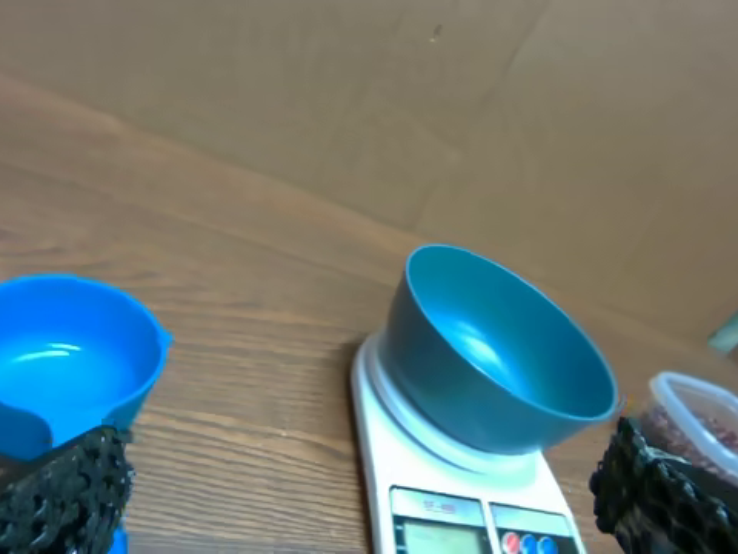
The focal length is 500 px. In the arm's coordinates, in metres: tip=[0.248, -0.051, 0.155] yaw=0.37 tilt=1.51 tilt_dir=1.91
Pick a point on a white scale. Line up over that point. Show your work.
White scale: at (465, 516)
Going straight down, the gripper lands: below the picture
Gap right in the picture: about 0.140 m
Gap up in the picture: about 0.121 m
Picture right, in the arm's axes = (cos(yaw), sin(yaw)) = (cos(0.37), sin(0.37)) = (0.932, 0.362)
Picture up, in the arm's axes = (-sin(yaw), cos(yaw)) = (-0.362, 0.932)
Move = gap right * picture right + gap up * picture up = 0.140 * (0.932, 0.362) + 0.121 * (-0.362, 0.932) = (0.087, 0.163) m
Target = tip + move = (0.248, -0.051) + (0.087, 0.163) = (0.335, 0.112) m
Distance to move = sqrt(0.087^2 + 0.163^2) = 0.185 m
Lined up already (within 0.02 m)? 0.185 >= 0.02, so no
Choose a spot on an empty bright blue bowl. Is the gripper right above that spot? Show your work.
Empty bright blue bowl: at (505, 354)
Going straight down, the gripper lands: below the picture
Gap right in the picture: about 0.187 m
Gap up in the picture: about 0.266 m
Picture right, in the arm's axes = (cos(yaw), sin(yaw)) = (cos(0.37), sin(0.37)) = (0.932, 0.362)
Picture up, in the arm's axes = (-sin(yaw), cos(yaw)) = (-0.362, 0.932)
Move = gap right * picture right + gap up * picture up = 0.187 * (0.932, 0.362) + 0.266 * (-0.362, 0.932) = (0.078, 0.316) m
Target = tip + move = (0.248, -0.051) + (0.078, 0.316) = (0.326, 0.265) m
Distance to move = sqrt(0.078^2 + 0.316^2) = 0.325 m
Lined up (within 0.02 m)? 0.325 >= 0.02, so no
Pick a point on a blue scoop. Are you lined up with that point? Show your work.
Blue scoop: at (49, 362)
Going straight down, the gripper lands: below the picture
Gap right in the picture: about -0.108 m
Gap up in the picture: about 0.137 m
Picture right, in the arm's axes = (cos(yaw), sin(yaw)) = (cos(0.37), sin(0.37)) = (0.932, 0.362)
Picture up, in the arm's axes = (-sin(yaw), cos(yaw)) = (-0.362, 0.932)
Move = gap right * picture right + gap up * picture up = -0.108 * (0.932, 0.362) + 0.137 * (-0.362, 0.932) = (-0.150, 0.089) m
Target = tip + move = (0.248, -0.051) + (-0.150, 0.089) = (0.098, 0.038) m
Distance to move = sqrt((-0.150)^2 + 0.089^2) = 0.174 m
Lined up (within 0.02 m)? 0.174 >= 0.02, so no
